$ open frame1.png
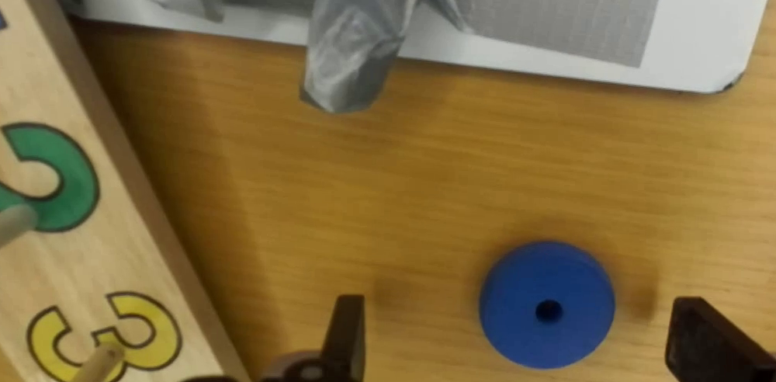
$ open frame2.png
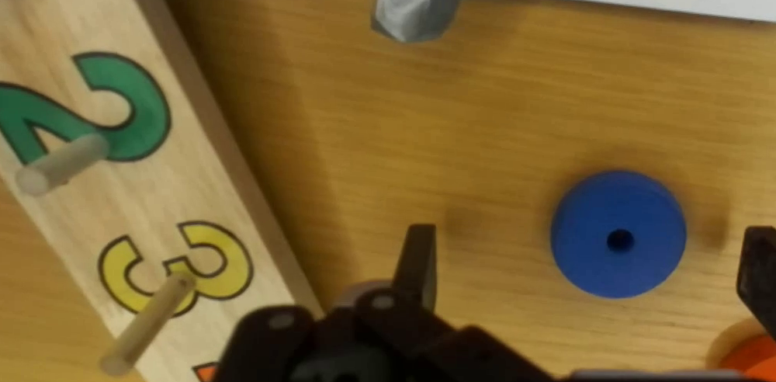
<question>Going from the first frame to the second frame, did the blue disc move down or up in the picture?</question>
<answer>up</answer>
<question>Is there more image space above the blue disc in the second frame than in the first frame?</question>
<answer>no</answer>
